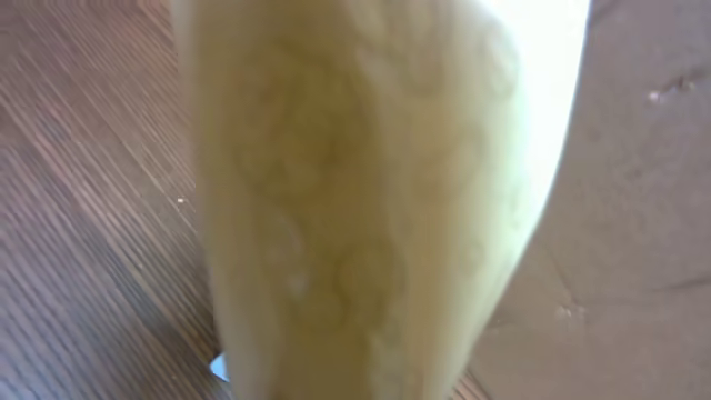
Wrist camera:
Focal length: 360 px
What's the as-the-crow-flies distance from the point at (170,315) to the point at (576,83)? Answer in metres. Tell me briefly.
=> Straight-line distance, the point at (170,315) to the point at (576,83): 0.258 m.
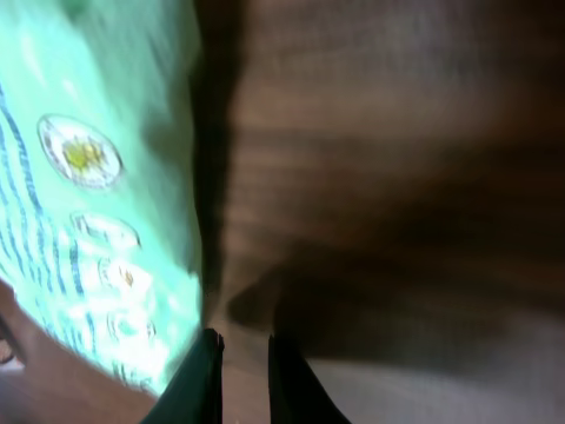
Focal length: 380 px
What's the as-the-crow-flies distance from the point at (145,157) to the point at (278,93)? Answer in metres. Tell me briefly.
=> Straight-line distance, the point at (145,157) to the point at (278,93): 0.026 m.
